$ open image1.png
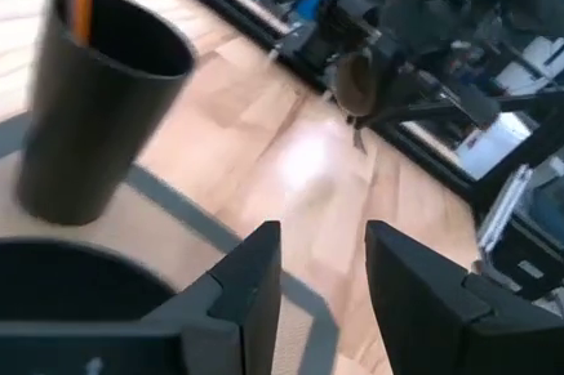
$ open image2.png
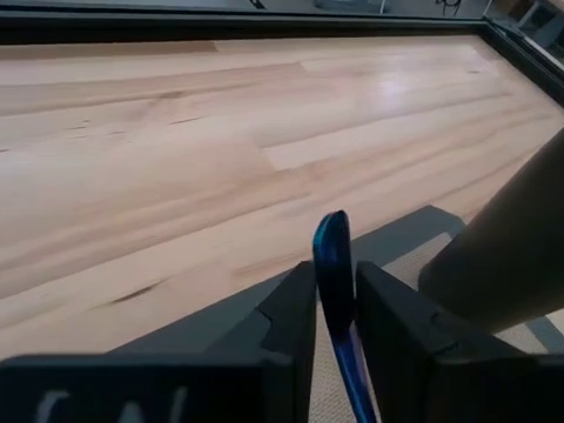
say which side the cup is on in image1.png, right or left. left
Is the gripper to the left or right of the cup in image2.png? left
